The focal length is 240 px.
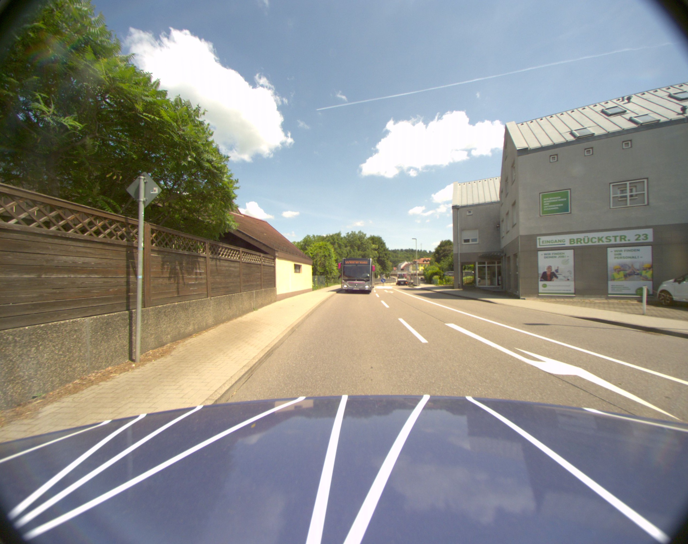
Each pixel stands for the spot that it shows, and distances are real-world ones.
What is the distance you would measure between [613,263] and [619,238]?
4.06 ft

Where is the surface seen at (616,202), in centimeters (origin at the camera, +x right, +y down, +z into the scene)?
(1354, -362, 1208)

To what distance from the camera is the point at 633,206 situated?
11802 millimetres

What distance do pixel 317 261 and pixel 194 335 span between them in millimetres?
24284

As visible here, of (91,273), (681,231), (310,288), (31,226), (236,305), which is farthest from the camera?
(310,288)

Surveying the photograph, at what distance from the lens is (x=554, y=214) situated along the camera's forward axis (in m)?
13.1

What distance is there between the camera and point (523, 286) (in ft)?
45.2

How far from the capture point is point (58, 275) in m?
3.06

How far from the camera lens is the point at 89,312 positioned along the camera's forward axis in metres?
3.43

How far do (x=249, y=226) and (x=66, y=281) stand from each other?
15.6 meters

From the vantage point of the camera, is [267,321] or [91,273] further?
[267,321]

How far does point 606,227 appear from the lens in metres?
12.2

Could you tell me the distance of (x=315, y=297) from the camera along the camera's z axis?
52.2ft

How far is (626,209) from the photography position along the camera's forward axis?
11.9 m

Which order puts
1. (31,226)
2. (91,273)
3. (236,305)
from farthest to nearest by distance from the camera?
(236,305), (91,273), (31,226)

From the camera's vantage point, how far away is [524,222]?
13.7 m

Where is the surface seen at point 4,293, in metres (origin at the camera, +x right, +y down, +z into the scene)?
(-3.63, 0.20, 2.57)

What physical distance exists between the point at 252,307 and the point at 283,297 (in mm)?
4104

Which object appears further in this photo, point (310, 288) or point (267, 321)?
point (310, 288)

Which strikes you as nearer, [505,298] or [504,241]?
[505,298]

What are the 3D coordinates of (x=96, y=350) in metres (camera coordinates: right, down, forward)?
(-3.50, 1.06, 3.39)

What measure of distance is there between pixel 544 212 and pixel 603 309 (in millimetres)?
5761

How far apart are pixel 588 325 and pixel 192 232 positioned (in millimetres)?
12942
